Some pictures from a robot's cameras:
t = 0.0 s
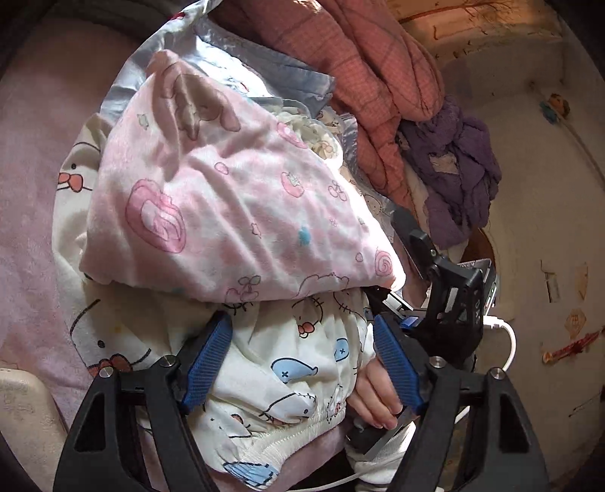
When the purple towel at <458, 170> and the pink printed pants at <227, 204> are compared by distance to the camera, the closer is the pink printed pants.
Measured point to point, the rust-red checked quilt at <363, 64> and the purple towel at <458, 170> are 17.8 inches apart.
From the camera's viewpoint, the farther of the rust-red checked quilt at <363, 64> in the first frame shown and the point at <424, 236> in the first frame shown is the rust-red checked quilt at <363, 64> in the first frame shown.
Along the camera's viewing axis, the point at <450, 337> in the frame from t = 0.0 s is 5.7 inches out.
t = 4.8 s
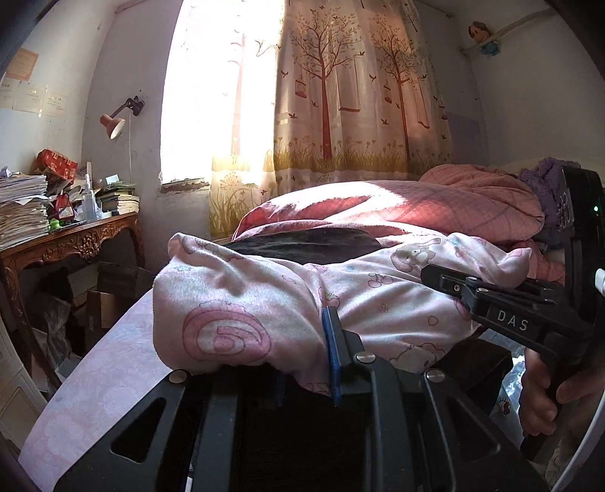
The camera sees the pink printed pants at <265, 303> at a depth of 3.6 inches.
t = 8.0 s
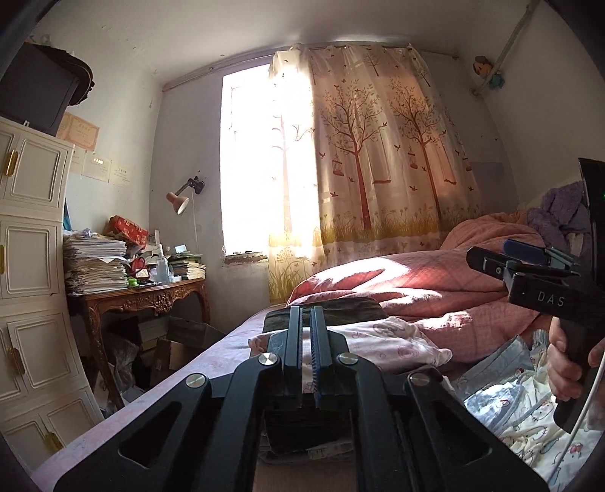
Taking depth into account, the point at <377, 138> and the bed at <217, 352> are 56.4 inches apart.
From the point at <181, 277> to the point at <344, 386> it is 53.9 inches.
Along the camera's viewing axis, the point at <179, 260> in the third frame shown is 50.7 inches out.
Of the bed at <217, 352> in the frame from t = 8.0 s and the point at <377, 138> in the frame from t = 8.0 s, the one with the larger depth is the point at <377, 138> in the frame from t = 8.0 s.
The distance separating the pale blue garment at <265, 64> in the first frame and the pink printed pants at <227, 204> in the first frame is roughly 11.0 inches.
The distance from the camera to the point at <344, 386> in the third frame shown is 2.8 inches.
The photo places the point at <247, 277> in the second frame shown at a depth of 4.1 inches.
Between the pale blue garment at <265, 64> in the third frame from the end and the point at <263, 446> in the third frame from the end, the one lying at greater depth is the pale blue garment at <265, 64> in the third frame from the end.
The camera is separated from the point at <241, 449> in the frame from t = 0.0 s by 3.0 inches.
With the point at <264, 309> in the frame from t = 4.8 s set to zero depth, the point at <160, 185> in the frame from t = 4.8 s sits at 38.4 inches.
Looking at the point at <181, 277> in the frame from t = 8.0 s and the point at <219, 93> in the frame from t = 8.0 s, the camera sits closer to the point at <181, 277> in the frame from t = 8.0 s.
